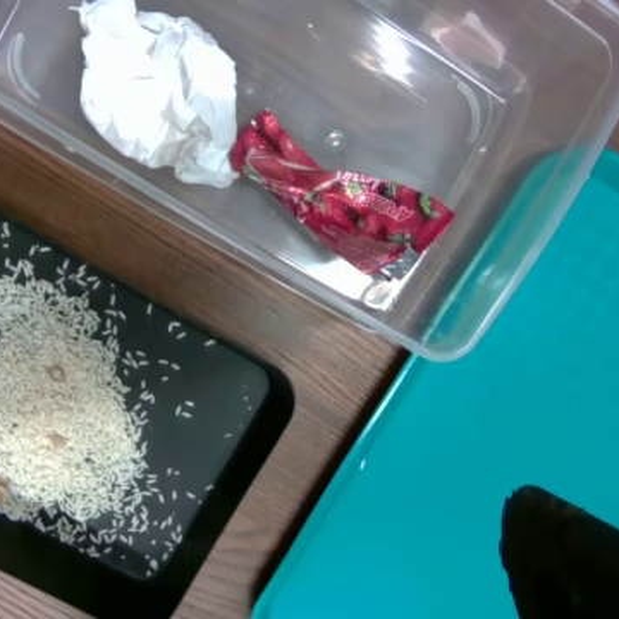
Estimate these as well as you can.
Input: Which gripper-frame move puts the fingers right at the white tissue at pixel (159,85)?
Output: 2 inches left; 2 inches up; 10 inches forward
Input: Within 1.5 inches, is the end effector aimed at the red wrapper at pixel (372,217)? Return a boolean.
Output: false
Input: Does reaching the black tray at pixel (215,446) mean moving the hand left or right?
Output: left
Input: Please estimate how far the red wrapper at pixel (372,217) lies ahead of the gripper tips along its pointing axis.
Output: 9 inches
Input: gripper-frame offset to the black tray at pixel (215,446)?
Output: 1 inch left; 7 inches down; 9 inches forward
